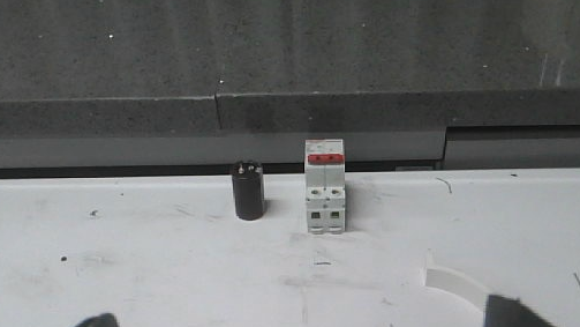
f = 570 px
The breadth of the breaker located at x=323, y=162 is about 34 mm.
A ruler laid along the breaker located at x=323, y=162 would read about 83 mm.
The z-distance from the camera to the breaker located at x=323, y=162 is 492 mm.
